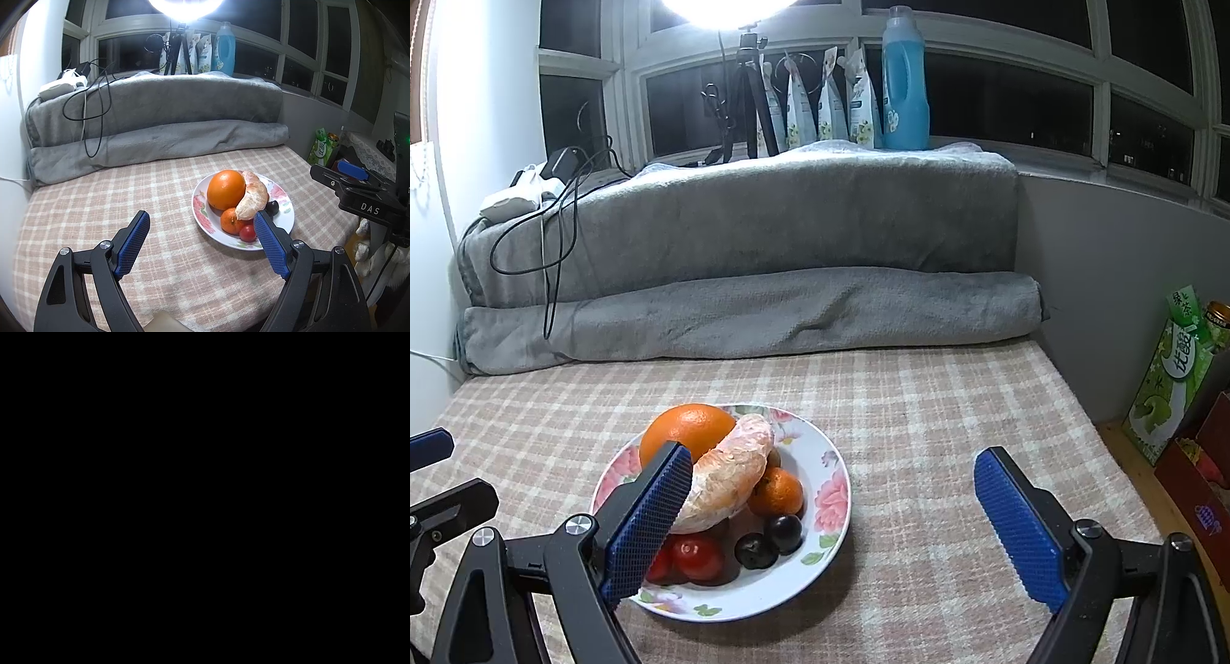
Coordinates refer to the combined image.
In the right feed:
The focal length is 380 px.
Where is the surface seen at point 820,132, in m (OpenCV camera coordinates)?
(-0.002, -0.410, 0.700)

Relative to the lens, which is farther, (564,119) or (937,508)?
(564,119)

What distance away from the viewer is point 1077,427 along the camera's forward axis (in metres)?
0.27

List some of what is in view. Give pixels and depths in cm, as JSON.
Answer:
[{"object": "floral plate", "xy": [829, 504], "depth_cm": 21.4}, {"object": "checked table", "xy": [950, 400], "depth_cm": 32.6}]

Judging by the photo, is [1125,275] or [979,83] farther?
[979,83]

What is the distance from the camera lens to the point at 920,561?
0.639ft

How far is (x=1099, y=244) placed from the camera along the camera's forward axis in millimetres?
390

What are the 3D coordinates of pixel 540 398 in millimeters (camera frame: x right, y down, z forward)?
(-338, 77, 359)

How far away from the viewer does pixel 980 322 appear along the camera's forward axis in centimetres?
37.8

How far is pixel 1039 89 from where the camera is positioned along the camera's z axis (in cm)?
90.4

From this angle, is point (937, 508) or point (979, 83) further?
point (979, 83)

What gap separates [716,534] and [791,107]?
0.72 metres

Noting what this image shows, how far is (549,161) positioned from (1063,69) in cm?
142.2

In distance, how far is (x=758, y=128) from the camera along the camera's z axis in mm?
516

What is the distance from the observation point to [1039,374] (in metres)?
0.34

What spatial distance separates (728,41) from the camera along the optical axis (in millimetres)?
830

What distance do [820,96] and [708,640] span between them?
853 mm

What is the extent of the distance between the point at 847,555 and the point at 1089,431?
0.23 m
